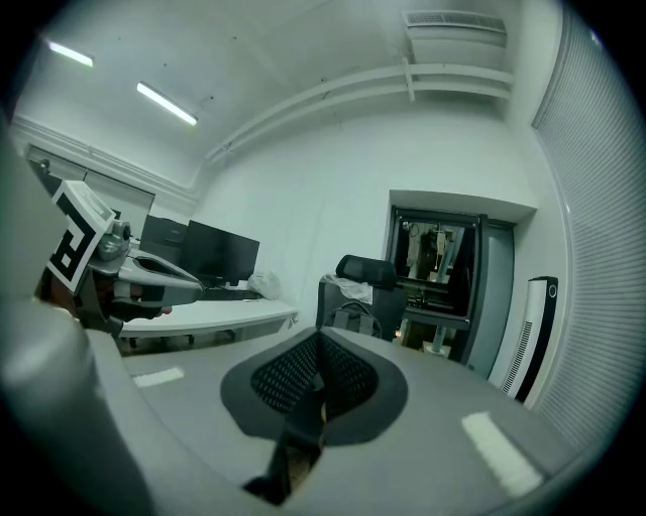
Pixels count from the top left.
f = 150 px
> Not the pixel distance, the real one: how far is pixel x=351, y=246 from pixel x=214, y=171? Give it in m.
4.235 m.
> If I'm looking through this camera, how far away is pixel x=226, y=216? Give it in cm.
239.9 cm.
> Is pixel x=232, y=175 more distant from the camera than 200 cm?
Yes.
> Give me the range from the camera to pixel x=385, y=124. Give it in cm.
131.1 cm.
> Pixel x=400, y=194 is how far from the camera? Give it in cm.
115.8 cm.
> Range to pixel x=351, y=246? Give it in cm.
121.9 cm.
